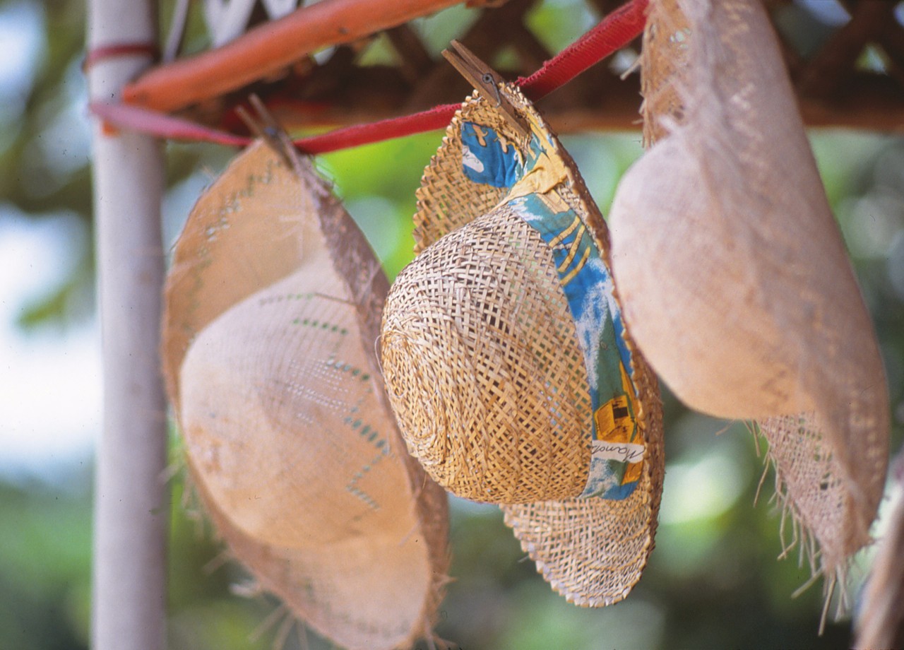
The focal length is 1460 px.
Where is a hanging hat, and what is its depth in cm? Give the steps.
Pixel: (525, 355)
Edge pixels: (464, 106), (590, 605)
Apparent size = √((590 - 464)² + (605 - 106)²) = 515 px
Actual size ≈ 30.7 cm
Distance = focal length · actual size / apparent size = 1460 · 30.7 / 515 = 87.0 cm
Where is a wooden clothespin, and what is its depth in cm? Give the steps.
Pixel: (486, 84)
Edge pixels: (449, 44), (530, 135)
Apparent size = √((530 - 449)² + (135 - 44)²) = 122 px
Actual size ≈ 7.5 cm
Distance = focal length · actual size / apparent size = 1460 · 7.5 / 122 = 89.8 cm
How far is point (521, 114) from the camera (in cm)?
90.0
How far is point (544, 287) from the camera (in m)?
0.861
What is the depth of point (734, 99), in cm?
72.9
